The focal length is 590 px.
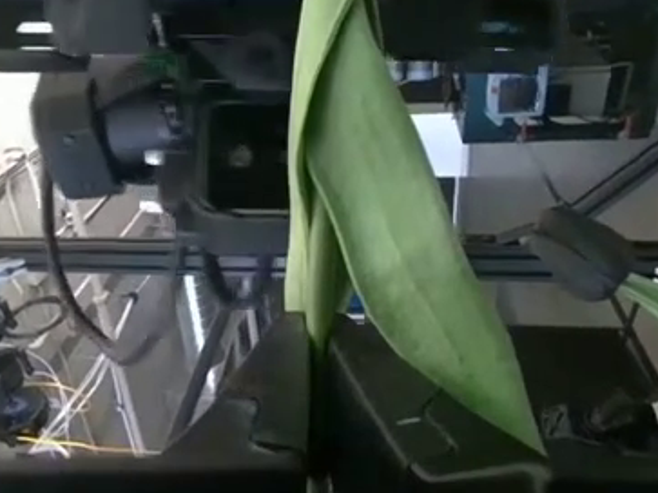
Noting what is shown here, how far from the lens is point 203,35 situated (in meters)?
0.176

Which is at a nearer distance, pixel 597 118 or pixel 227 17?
pixel 227 17

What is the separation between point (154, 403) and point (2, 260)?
330.9 centimetres

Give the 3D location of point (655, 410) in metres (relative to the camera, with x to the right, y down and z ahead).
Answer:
(0.392, 0.199, 0.757)

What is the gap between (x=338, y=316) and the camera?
10.3 centimetres

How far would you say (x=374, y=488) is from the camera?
73 millimetres

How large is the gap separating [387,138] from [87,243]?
0.638m

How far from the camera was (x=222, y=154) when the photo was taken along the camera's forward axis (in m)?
0.193

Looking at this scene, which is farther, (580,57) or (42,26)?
(580,57)

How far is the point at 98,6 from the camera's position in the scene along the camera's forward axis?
0.151m

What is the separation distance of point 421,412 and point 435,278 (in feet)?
0.087

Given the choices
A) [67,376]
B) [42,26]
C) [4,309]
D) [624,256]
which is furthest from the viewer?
[67,376]

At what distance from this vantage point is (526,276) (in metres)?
0.639

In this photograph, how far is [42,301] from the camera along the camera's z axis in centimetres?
276.8

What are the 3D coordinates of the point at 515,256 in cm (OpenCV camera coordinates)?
(19.0, 1.0, 63.1)

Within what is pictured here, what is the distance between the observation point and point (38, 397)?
2723 mm

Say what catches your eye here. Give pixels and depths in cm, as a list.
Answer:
- broad leaf [381,196]: 9.3 cm

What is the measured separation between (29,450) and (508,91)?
275.8 cm
